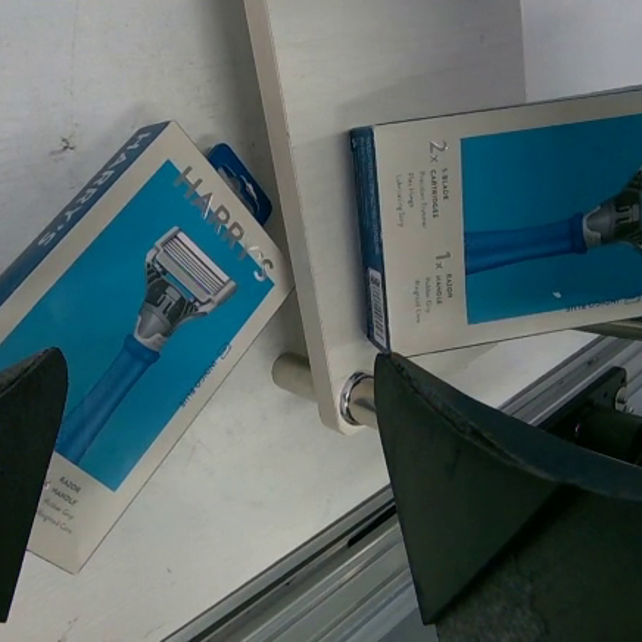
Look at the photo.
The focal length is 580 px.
Input: How big is the gap between the gripper tips and the blue-and-white box at (x=153, y=280)? Measure in centimetres. Just the number.
Output: 13.1
